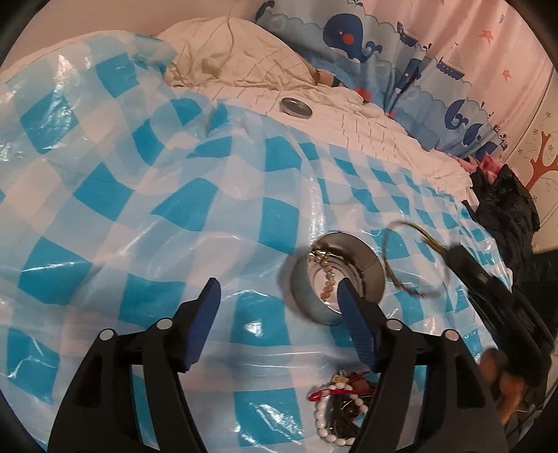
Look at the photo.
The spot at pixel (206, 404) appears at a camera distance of 12 cm.
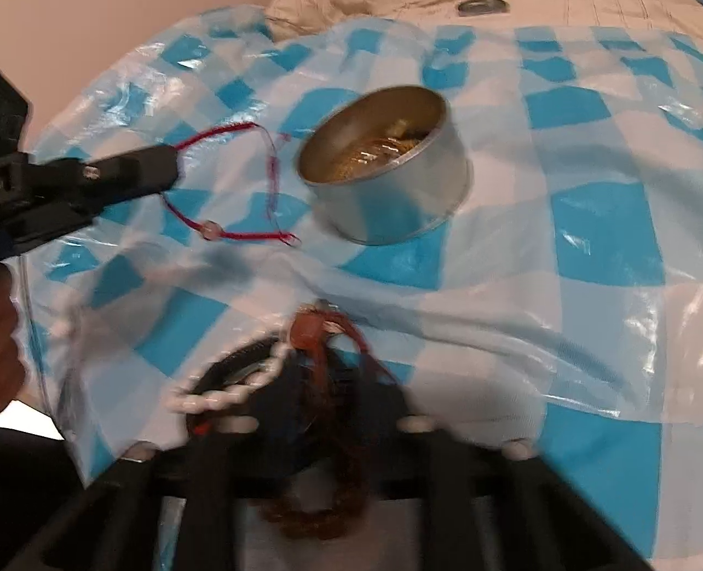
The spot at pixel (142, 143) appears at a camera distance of 31 cm.
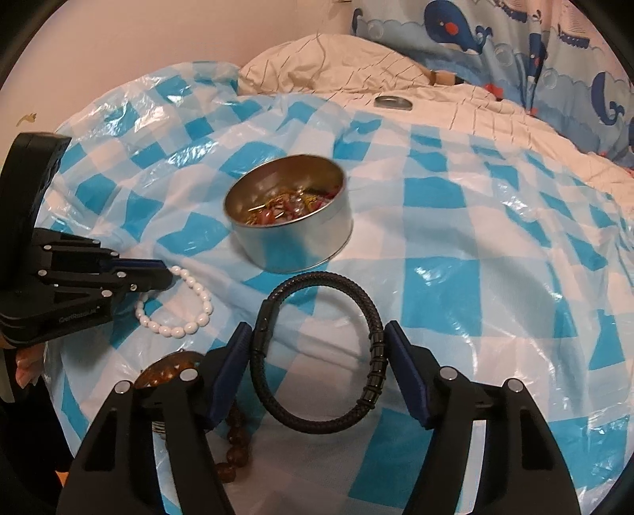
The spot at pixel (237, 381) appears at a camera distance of 9 cm.
